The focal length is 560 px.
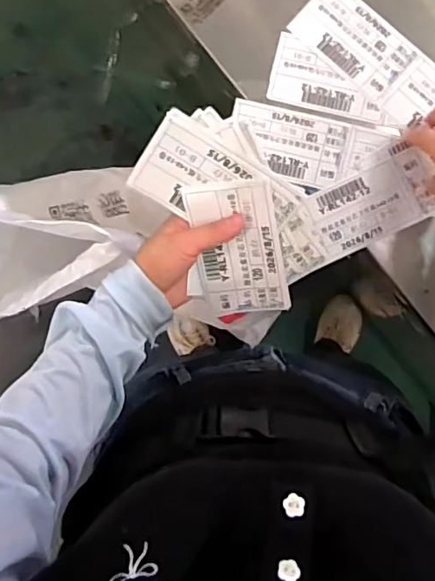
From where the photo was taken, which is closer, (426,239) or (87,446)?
(87,446)

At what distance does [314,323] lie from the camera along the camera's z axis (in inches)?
53.77

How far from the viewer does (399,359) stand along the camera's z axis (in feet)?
4.392

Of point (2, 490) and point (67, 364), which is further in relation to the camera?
point (67, 364)

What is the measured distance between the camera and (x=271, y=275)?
49.9 cm

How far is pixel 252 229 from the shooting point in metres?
0.479

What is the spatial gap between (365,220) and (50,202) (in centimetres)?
50.1

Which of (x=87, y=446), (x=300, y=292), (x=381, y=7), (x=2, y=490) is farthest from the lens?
(x=300, y=292)

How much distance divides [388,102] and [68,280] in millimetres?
422

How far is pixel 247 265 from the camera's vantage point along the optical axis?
1.636 feet

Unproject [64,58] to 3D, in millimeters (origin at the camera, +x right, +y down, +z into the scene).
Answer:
(-389, -590, 1386)

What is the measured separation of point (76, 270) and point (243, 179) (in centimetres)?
30.6

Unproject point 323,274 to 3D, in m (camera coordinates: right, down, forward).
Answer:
(0.252, -0.038, 1.321)

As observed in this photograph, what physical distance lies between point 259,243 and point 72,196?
1.677ft

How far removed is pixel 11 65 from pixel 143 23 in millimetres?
398

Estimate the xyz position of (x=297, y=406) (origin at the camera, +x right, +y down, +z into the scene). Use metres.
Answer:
(0.064, 0.091, 0.449)

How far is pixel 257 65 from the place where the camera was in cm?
59.8

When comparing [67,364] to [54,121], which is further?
[54,121]

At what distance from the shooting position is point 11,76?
1498 mm

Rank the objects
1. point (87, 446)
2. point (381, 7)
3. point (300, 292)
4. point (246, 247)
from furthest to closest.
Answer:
point (300, 292) > point (381, 7) > point (246, 247) > point (87, 446)

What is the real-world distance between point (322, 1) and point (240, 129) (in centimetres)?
25.8

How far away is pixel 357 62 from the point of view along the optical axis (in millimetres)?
585

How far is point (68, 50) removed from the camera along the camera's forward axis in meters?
1.378
